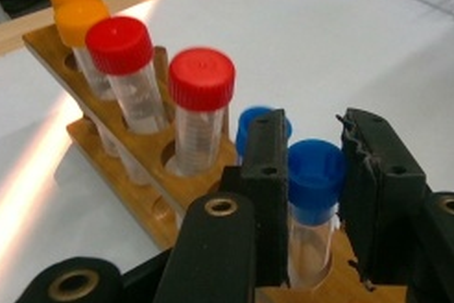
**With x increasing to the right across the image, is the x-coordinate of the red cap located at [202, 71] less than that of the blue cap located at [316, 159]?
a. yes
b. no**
a. yes

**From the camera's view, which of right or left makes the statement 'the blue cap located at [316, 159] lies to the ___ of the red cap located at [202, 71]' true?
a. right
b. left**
a. right

